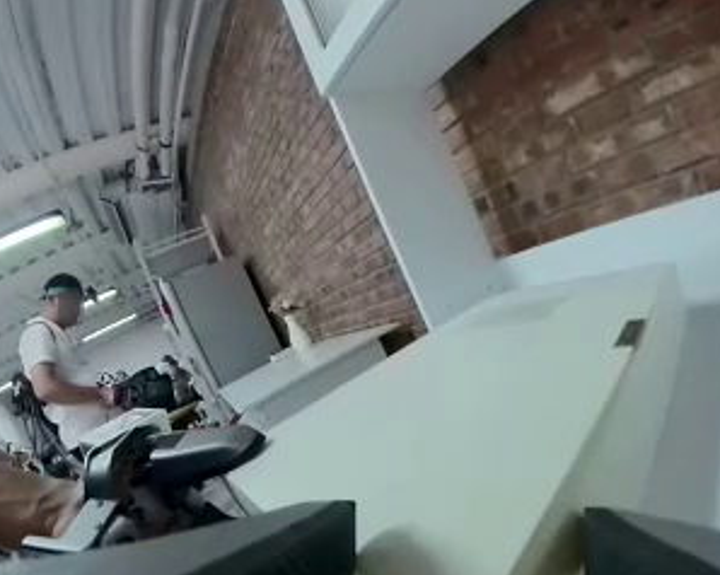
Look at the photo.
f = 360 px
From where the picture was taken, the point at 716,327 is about 23.4 cm away.
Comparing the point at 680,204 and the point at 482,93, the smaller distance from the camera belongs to the point at 680,204.
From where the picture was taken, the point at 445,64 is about 69.9 cm away.
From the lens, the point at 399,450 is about 12.5 cm away.
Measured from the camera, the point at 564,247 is 61.6 cm away.
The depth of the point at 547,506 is 7.8 cm.
